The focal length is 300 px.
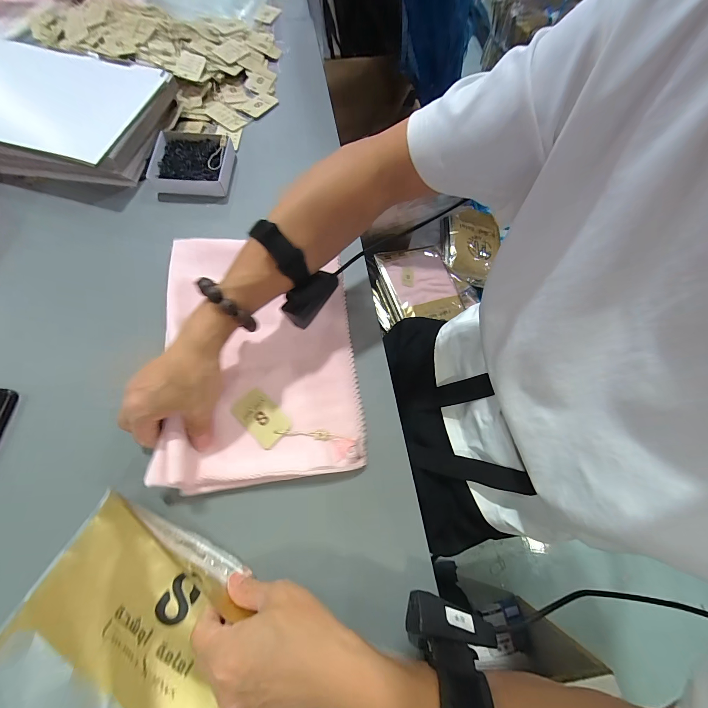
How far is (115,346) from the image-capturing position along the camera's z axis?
0.38 meters

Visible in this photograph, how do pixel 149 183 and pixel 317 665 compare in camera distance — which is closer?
pixel 317 665

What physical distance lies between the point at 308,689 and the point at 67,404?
37.8cm

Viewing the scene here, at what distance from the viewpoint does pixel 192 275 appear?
1.259 feet

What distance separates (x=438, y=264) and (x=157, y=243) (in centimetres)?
83.3

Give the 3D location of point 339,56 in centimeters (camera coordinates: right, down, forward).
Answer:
(-4.3, -86.0, 86.3)

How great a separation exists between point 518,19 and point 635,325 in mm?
1829

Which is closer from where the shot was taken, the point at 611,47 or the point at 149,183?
the point at 611,47

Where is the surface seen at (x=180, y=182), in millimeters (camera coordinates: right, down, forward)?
(-251, -248, 433)

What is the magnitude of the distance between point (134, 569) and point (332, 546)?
0.635 ft

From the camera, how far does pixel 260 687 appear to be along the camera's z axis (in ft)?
0.69

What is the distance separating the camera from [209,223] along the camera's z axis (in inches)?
17.93

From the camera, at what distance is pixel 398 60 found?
902 mm

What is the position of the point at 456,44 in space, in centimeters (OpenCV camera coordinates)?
(33.0, -99.6, 95.8)

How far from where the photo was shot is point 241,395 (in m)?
0.34

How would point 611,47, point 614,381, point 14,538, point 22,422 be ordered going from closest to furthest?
point 611,47, point 614,381, point 14,538, point 22,422

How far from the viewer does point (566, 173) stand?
0.714 ft

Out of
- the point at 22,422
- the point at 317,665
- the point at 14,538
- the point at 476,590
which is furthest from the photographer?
the point at 476,590

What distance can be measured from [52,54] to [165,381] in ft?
2.04

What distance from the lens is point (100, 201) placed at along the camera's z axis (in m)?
0.45

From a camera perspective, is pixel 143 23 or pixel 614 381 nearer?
pixel 614 381

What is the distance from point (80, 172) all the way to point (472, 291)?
1.06 metres

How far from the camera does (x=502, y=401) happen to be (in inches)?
13.70
